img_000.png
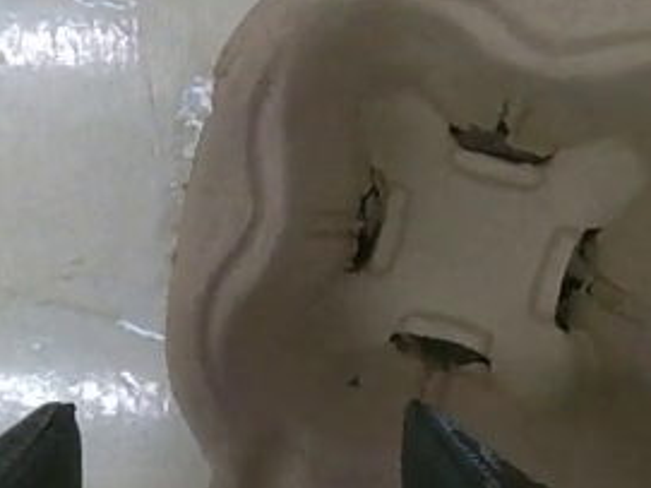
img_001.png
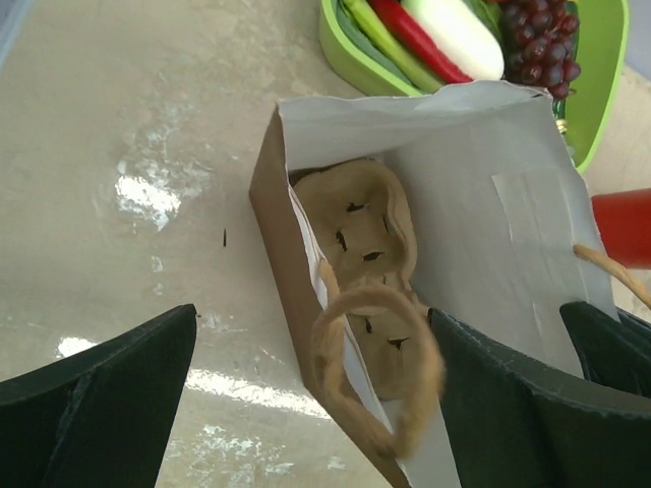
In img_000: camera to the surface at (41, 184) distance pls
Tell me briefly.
24.6 cm or so.
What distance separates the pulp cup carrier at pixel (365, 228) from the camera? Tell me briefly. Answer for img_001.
Roughly 31.8 cm from the viewpoint.
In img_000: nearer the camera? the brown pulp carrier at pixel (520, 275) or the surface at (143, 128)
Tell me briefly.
Pretty sure it's the brown pulp carrier at pixel (520, 275).
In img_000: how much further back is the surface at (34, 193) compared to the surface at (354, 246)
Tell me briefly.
Close to 4.2 cm.
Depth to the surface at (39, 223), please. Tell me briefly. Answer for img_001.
Its depth is about 32.7 cm.
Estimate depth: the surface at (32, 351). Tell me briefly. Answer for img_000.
It's 25.2 cm away.
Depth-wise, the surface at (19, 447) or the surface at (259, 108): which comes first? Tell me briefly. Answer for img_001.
Closer: the surface at (19, 447)
